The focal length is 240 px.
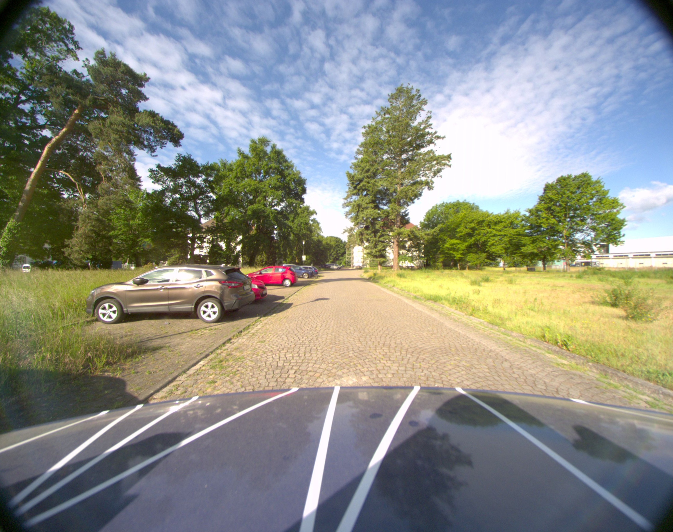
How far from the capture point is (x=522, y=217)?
106 feet

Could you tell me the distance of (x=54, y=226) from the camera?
24.8 m

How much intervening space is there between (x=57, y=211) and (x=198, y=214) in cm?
1374

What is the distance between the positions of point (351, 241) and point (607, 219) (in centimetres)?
3137

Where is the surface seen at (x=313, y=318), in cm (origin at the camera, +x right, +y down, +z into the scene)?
(-76, 152, 719)

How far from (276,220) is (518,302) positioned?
131ft

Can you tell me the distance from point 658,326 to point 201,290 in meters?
12.0

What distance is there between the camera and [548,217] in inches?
1025

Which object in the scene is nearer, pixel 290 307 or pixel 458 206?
pixel 290 307

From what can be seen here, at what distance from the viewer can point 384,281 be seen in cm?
1967

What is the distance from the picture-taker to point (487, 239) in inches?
1664

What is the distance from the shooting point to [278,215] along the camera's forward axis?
1805 inches

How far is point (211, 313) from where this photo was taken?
646 centimetres

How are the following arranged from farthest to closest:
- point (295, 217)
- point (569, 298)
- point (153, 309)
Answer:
point (295, 217)
point (569, 298)
point (153, 309)

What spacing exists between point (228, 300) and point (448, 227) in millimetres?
49002

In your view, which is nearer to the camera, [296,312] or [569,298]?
[296,312]

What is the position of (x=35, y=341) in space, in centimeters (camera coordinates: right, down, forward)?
(-434, 104, 339)

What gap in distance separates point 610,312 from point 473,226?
35.7m

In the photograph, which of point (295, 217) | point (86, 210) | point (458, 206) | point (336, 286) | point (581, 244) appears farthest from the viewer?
point (458, 206)

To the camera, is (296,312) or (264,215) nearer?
(296,312)

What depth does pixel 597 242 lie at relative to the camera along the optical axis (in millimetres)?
24939

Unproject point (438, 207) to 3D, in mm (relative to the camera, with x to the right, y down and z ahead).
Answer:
(26645, -16149, 62647)

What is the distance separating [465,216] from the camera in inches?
1703
